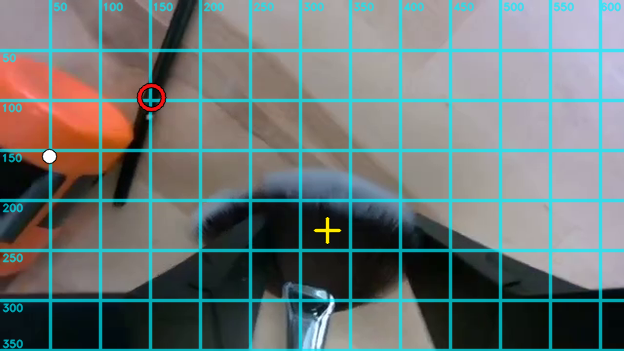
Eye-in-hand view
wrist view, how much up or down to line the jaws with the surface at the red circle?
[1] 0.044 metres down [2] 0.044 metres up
2
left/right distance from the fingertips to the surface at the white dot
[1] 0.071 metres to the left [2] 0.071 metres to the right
1
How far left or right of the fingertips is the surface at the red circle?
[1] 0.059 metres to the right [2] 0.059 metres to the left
2
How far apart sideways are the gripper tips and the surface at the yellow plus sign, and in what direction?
0.006 metres to the left.
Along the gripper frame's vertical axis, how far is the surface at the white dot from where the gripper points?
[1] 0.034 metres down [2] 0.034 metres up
2
